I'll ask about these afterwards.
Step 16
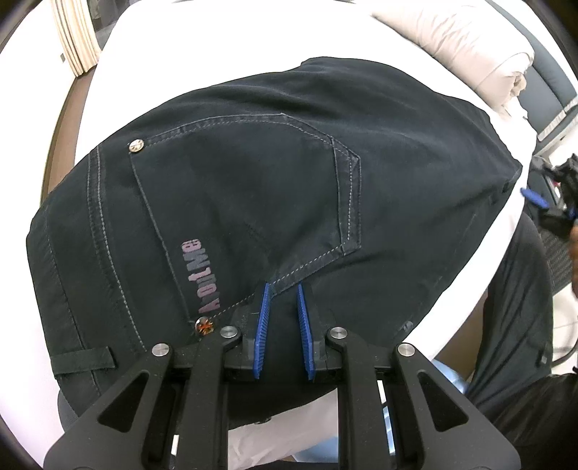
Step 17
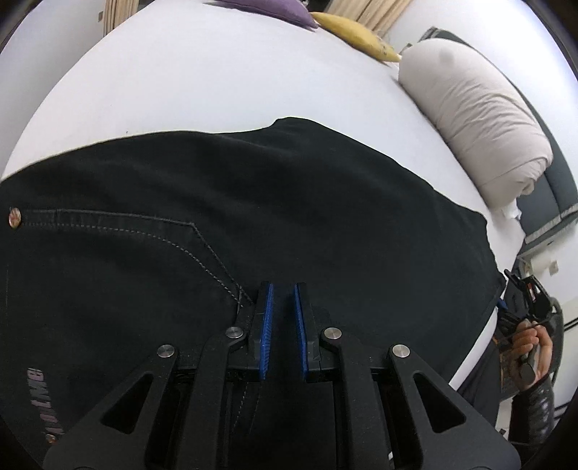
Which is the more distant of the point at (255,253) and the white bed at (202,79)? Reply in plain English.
The white bed at (202,79) is farther.
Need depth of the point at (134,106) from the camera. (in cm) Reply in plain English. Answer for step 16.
Maybe 21.2 cm.
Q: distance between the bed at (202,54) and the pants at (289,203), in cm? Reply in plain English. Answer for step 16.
Somewhere around 34.2 cm.
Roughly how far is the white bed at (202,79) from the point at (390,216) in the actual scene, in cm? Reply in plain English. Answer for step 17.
Somewhere around 26.9 cm.
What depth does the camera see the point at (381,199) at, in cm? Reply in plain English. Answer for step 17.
Roughly 17.8 cm from the viewpoint.
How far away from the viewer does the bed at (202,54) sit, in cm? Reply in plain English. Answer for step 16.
Roughly 27.0 cm.
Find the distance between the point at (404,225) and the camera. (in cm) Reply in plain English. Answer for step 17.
Close to 17.8 cm.
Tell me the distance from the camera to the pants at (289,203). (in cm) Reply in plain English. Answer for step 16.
The depth is 15.5 cm.
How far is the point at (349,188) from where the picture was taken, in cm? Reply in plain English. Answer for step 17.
16.8 cm or so.
